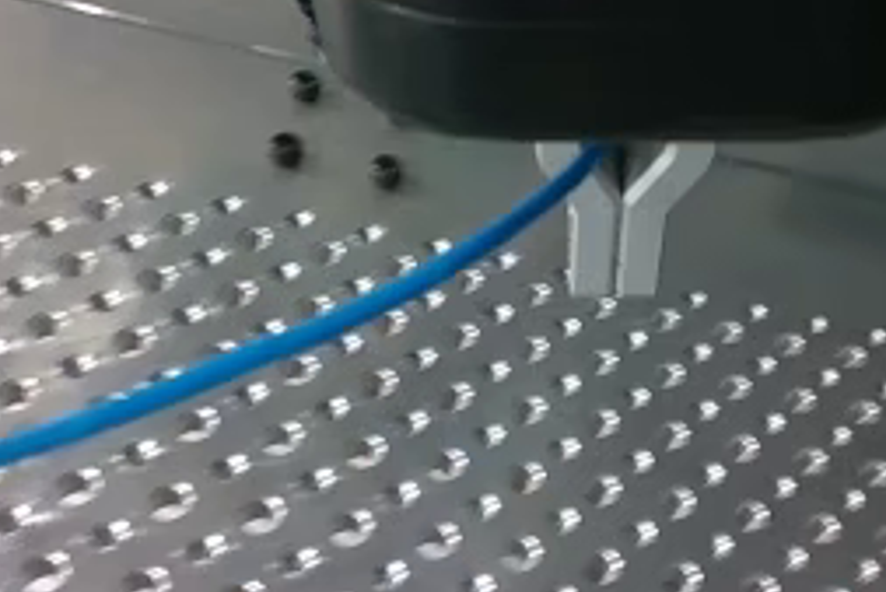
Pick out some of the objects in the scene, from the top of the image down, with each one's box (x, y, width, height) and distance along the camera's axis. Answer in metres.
1. black screw: [291, 70, 31, 35], 0.332 m
2. black screw: [270, 133, 35, 35], 0.312 m
3. black screw: [371, 154, 32, 39], 0.321 m

